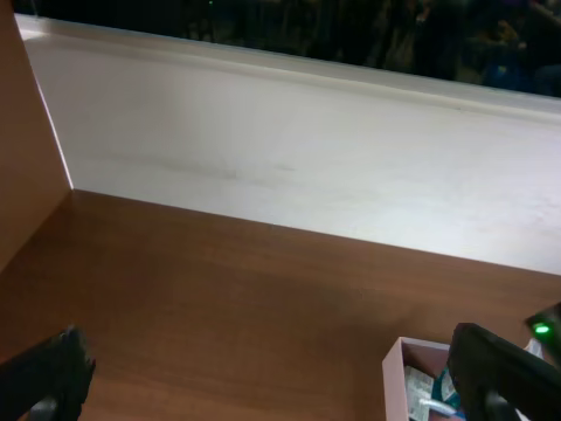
(1) Is the point at [11, 152] out past 1.6 metres from the camera?
Solution: no
(2) What's the z-distance of the point at [354, 177] from the camera, in metres?
Solution: About 0.807 metres from the camera.
(3) Please tell me the depth of the point at [233, 287] as seen from the camera. Measure in metres.
Solution: Looks like 0.778 metres.
(4) distance the point at [130, 63] and the point at [11, 152]
Measure in metres.
Solution: The distance is about 0.289 metres.
(5) Which has the larger depth value, the point at [5, 397] or the point at [296, 67]?
Solution: The point at [296, 67], by depth.
(6) distance from camera to the point at [210, 28], in metres?
Solution: About 0.700 metres.
